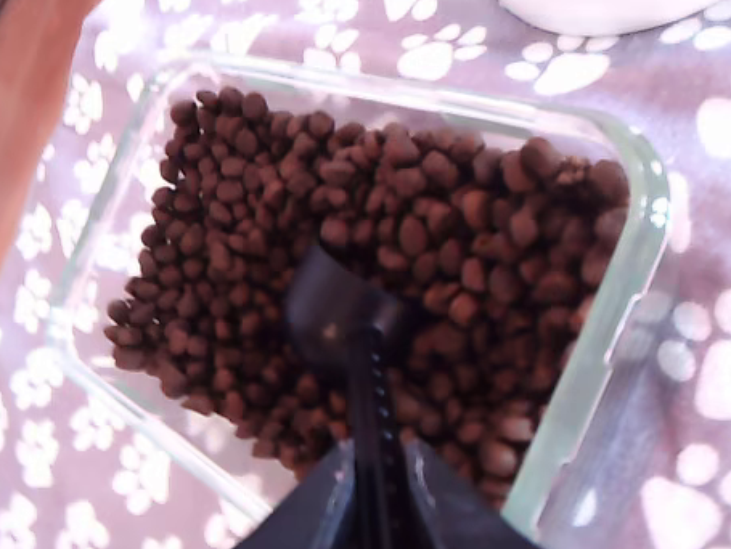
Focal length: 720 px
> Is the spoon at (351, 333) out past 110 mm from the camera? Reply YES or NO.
YES
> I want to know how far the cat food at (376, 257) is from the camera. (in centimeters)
Around 20.3 cm
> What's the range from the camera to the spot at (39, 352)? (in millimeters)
Around 359 mm
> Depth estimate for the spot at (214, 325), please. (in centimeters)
Around 24.0 cm
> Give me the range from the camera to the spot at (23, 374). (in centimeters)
Around 36.1 cm
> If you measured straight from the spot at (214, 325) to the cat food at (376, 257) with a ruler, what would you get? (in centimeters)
Around 6.8 cm
